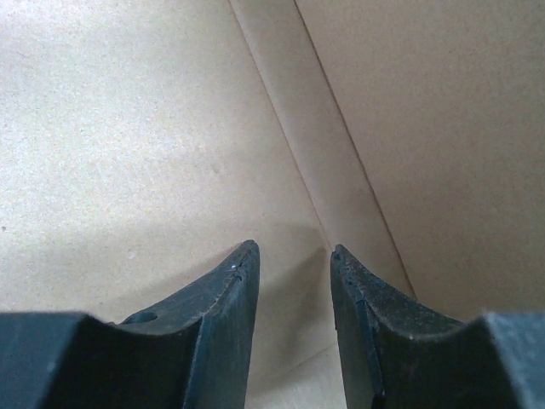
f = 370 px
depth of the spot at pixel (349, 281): 100 mm
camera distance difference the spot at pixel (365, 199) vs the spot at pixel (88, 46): 26 mm
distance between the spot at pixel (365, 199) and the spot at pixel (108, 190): 101 mm
